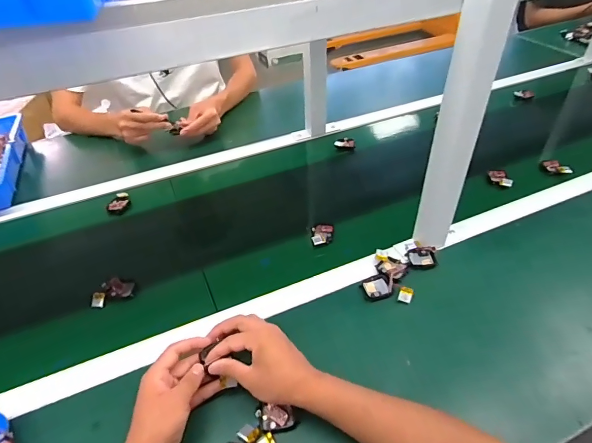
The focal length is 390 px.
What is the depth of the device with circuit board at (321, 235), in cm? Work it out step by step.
Opposite edges: (311, 233), (334, 233)
Physical size ≈ 4.0 cm
Size in pixels = 334 - 311 = 23 px
Depth = focal length · physical size / size in pixels = 390 · 4.0 / 23 = 67.8 cm
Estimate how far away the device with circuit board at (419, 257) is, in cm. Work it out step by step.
Opposite edges: (406, 257), (436, 257)
Physical size ≈ 4.9 cm
Size in pixels = 436 - 406 = 30 px
Depth = focal length · physical size / size in pixels = 390 · 4.9 / 30 = 63.7 cm
